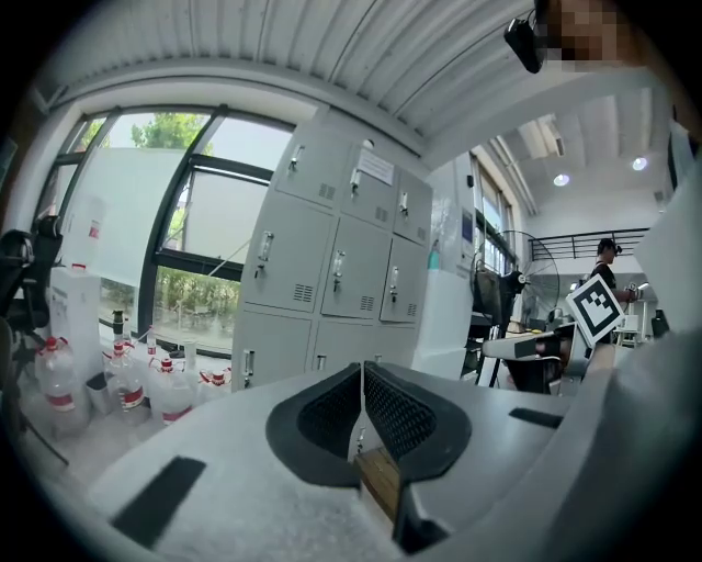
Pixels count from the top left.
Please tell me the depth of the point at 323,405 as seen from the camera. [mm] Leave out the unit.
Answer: 67
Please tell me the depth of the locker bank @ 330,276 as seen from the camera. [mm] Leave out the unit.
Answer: 678
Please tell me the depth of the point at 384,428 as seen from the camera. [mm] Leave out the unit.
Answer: 77
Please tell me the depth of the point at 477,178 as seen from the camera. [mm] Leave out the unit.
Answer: 2926
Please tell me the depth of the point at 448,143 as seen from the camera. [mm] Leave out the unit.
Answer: 1263
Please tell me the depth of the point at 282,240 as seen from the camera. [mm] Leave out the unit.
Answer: 594
